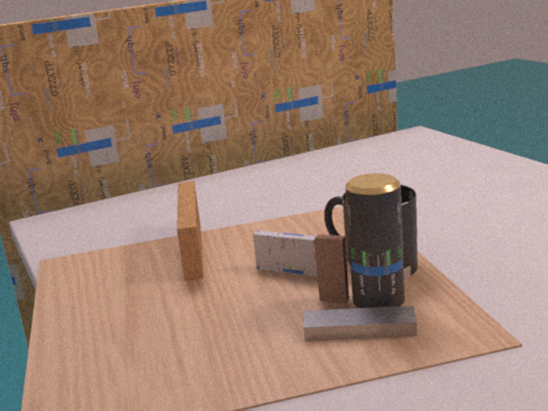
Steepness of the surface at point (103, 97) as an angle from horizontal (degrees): 90
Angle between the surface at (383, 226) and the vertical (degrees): 0
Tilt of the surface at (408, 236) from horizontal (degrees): 89
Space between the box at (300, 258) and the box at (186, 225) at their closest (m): 0.06
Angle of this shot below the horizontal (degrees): 20
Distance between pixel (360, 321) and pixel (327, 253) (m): 0.09
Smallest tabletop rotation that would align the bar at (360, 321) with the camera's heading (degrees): 84
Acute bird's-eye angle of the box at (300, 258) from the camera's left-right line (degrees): 26
